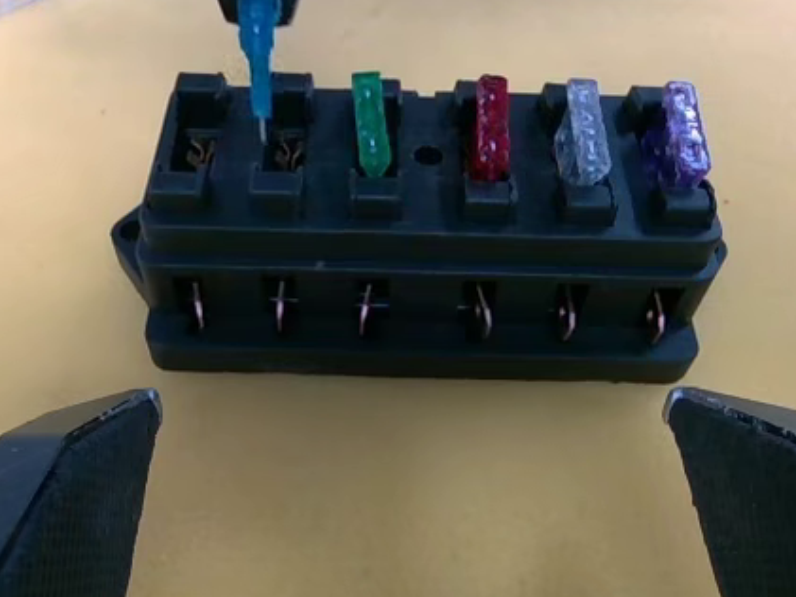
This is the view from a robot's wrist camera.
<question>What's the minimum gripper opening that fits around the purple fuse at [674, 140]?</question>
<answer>0.010 m</answer>
